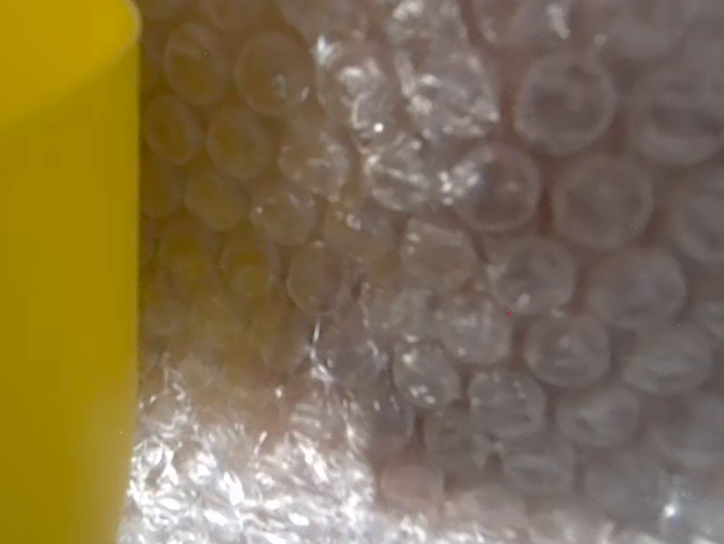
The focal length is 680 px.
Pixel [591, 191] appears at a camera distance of 92 mm.
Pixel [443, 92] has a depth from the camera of 89 mm.
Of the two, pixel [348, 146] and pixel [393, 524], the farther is pixel [393, 524].
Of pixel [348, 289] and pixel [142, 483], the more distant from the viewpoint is pixel [142, 483].
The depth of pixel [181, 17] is 91 mm.
